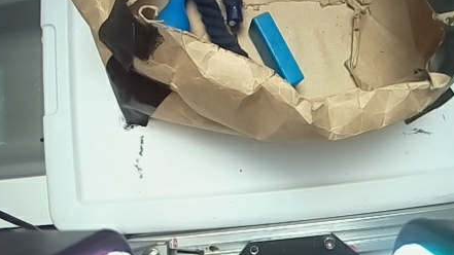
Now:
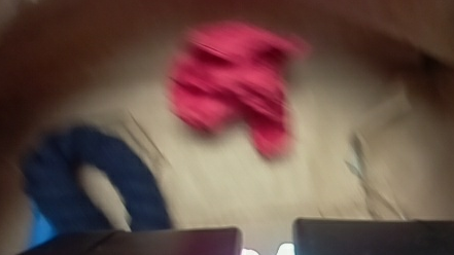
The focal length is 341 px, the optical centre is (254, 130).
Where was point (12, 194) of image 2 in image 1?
out of view
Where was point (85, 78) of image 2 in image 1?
out of view
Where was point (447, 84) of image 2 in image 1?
out of view
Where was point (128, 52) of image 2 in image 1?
out of view
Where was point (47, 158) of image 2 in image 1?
out of view
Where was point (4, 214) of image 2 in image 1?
out of view
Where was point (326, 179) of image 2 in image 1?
out of view
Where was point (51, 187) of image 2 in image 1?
out of view
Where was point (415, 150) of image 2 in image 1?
out of view
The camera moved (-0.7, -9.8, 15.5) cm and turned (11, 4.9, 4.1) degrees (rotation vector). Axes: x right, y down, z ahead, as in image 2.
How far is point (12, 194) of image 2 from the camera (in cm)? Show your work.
Match in image 1: out of view, so can't triangulate
Depth: about 15.7 cm
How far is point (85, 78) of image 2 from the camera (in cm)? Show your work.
Match in image 1: out of view, so can't triangulate
Depth: about 16.7 cm
